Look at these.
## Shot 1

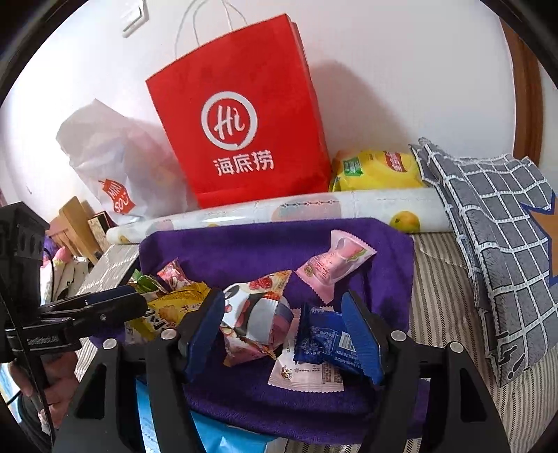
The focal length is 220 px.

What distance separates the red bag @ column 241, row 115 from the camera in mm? about 235 mm
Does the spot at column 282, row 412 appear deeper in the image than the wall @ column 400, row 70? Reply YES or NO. NO
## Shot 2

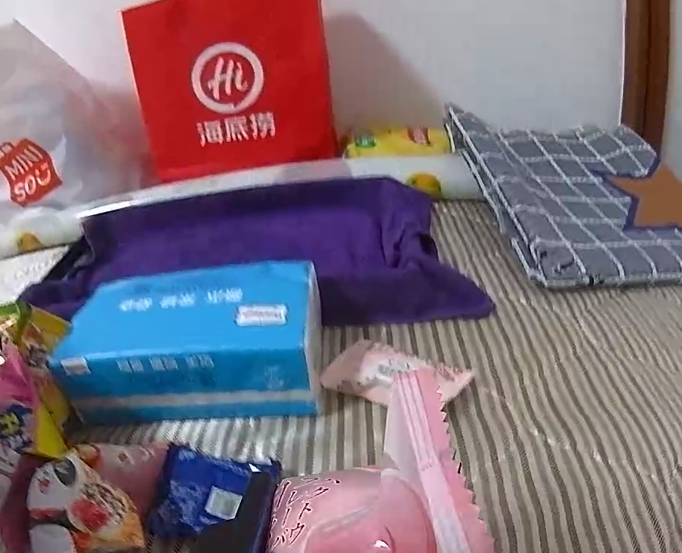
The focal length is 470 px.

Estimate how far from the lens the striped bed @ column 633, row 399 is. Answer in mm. about 241 mm
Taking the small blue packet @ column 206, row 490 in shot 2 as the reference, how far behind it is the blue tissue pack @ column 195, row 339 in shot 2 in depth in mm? about 38 mm
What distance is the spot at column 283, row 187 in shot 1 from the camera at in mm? about 293 mm
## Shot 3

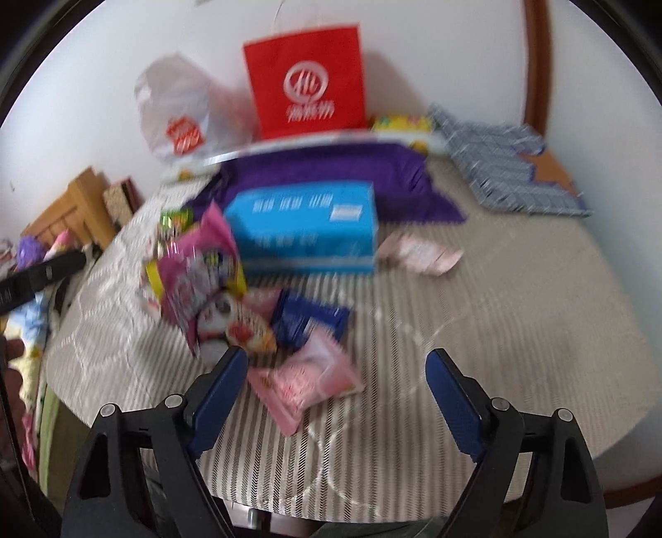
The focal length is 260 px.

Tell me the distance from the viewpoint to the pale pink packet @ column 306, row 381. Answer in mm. about 155 mm
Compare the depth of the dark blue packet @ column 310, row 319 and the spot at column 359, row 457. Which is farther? the dark blue packet @ column 310, row 319
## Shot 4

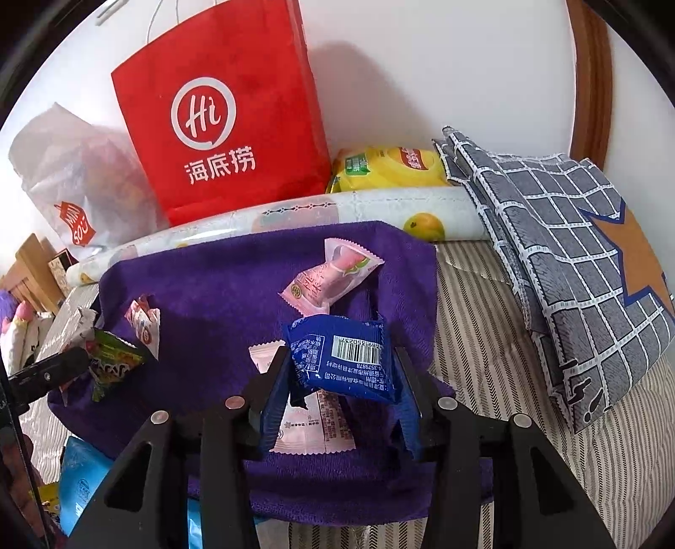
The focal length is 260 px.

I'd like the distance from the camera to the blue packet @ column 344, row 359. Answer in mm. about 104 mm
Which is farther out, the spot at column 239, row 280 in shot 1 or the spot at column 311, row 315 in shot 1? the spot at column 239, row 280 in shot 1
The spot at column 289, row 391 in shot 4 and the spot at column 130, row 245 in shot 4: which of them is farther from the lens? the spot at column 130, row 245 in shot 4
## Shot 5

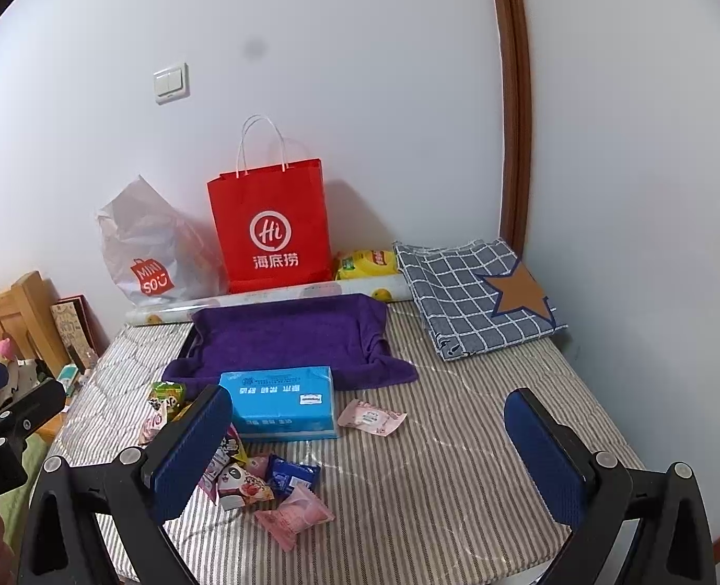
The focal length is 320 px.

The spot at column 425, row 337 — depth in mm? about 549 mm
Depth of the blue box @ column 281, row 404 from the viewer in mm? about 357 mm
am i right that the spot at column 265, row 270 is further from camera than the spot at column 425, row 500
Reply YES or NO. YES
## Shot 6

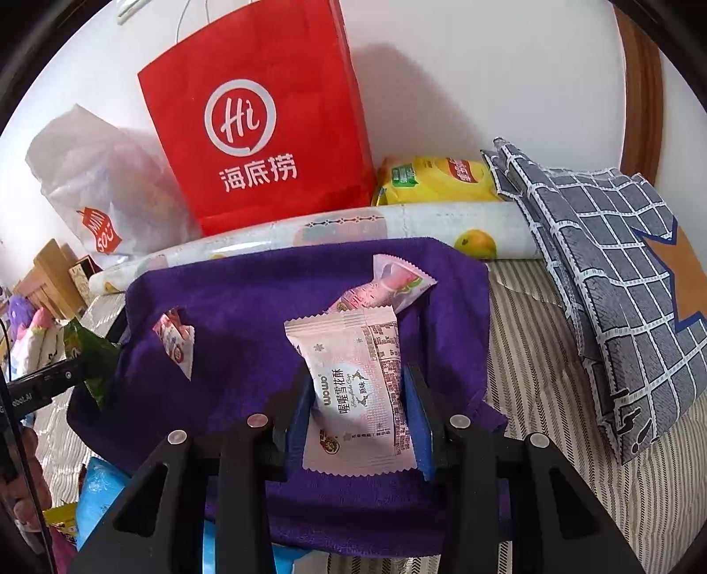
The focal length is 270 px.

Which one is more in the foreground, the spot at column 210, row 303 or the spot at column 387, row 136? the spot at column 210, row 303
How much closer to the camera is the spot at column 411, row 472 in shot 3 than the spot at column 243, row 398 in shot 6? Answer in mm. 40 mm
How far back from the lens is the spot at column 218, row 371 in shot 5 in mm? about 485 mm
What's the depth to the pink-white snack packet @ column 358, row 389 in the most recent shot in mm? about 100 mm
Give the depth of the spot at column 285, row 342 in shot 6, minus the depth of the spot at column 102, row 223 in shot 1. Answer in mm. -413 mm
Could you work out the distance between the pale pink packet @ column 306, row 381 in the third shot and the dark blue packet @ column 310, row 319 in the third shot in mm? about 54 mm
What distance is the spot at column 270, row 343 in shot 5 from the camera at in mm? about 545 mm
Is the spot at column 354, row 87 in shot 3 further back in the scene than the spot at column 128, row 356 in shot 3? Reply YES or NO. YES
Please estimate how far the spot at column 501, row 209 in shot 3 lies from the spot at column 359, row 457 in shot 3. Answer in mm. about 340 mm
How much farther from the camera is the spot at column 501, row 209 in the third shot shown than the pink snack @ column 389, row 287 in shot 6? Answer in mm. 112 mm
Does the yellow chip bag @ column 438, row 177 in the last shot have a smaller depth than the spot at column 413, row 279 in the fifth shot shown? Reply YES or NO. YES
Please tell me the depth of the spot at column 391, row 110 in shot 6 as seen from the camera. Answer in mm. about 291 mm
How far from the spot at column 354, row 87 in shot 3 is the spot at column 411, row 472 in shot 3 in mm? about 551 mm
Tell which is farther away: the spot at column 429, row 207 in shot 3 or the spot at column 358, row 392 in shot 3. the spot at column 429, row 207 in shot 3
